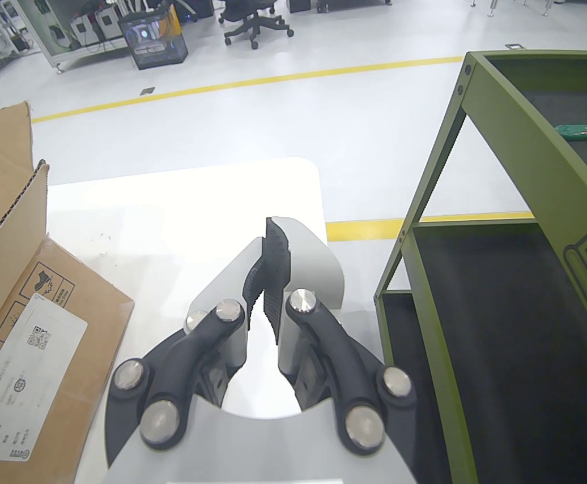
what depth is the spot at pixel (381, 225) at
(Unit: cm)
115.8
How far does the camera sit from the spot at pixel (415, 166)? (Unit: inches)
53.7
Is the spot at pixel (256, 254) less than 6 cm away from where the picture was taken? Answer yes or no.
no
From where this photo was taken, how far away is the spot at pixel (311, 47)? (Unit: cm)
230.4
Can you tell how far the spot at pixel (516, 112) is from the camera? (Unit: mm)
259
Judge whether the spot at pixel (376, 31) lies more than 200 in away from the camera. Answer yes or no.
no
